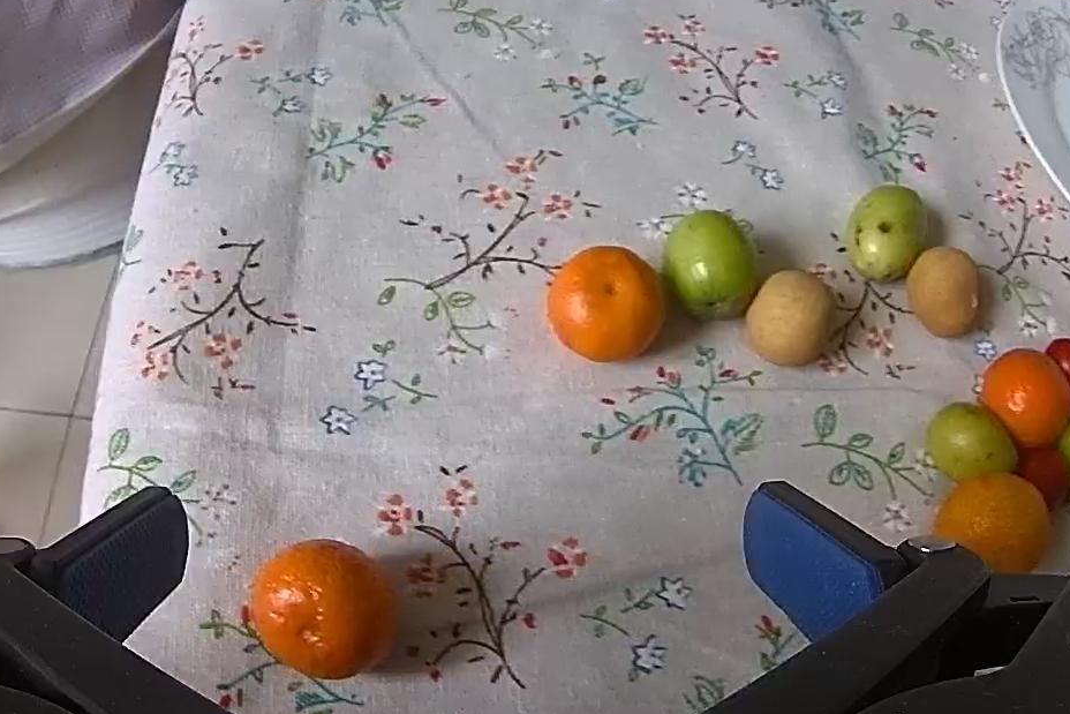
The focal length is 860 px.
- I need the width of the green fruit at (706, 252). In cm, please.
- Around 2.7 cm across.
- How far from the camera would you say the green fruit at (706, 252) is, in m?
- It's about 0.246 m away.
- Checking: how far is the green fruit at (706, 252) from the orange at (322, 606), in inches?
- Roughly 5.7 in.
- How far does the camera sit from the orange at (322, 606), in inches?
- I'd say 7.1 in.
